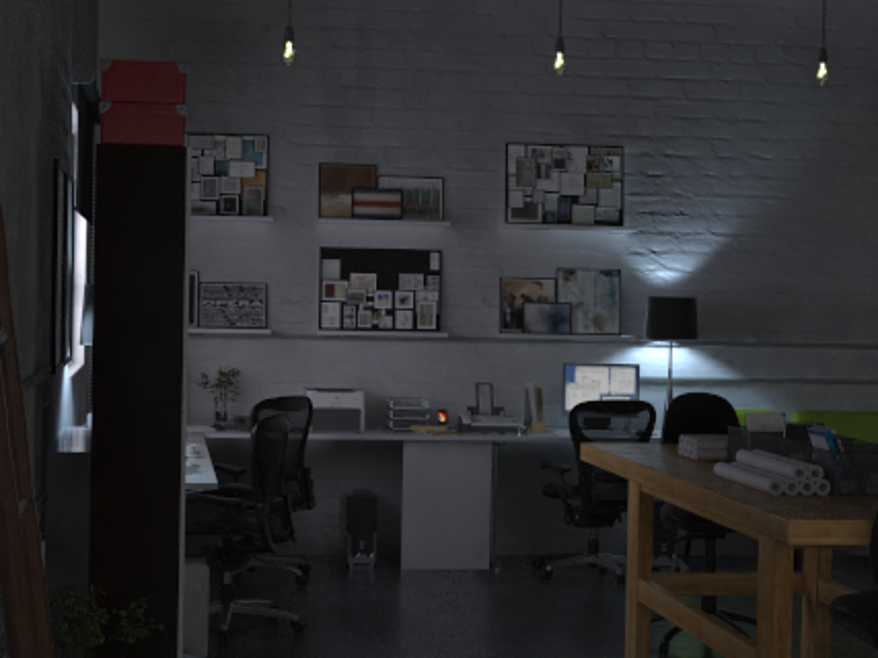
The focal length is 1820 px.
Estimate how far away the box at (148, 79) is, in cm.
569.8
